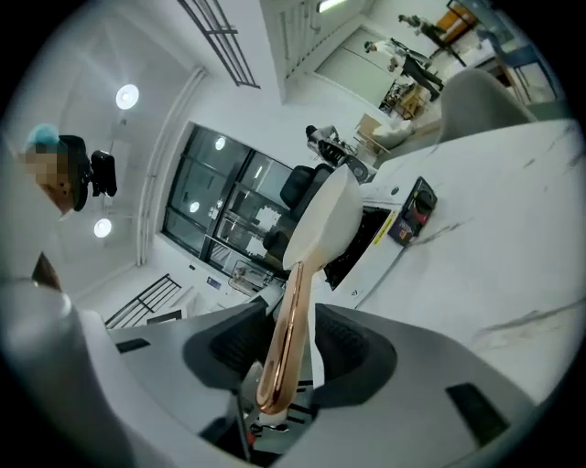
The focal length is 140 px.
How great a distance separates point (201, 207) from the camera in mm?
3376

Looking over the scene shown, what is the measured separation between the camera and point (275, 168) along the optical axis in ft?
9.794

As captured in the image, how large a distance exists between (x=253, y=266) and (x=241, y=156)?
2.754m

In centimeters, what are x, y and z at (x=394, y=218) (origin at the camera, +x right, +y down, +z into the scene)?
(19.9, -3.2, 22.5)

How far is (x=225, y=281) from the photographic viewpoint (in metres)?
3.567

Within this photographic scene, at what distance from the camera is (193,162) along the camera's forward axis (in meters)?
3.018

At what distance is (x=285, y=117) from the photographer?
2338 millimetres

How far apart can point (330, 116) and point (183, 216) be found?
452.1cm

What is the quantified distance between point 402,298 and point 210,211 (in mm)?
4026

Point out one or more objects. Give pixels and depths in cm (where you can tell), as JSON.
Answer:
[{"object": "pan bowl", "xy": [329, 224]}, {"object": "handle", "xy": [286, 339]}, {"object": "stove", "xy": [366, 239], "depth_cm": 28.3}]

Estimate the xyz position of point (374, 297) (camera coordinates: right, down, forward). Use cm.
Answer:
(18.3, 13.3, 25.3)

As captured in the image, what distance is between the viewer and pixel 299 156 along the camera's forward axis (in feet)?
8.564

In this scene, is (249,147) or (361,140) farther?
(249,147)

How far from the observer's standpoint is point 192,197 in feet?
10.859

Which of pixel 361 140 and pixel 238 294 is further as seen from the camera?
pixel 238 294

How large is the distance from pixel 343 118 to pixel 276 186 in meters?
2.091

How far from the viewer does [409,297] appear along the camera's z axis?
0.182 meters
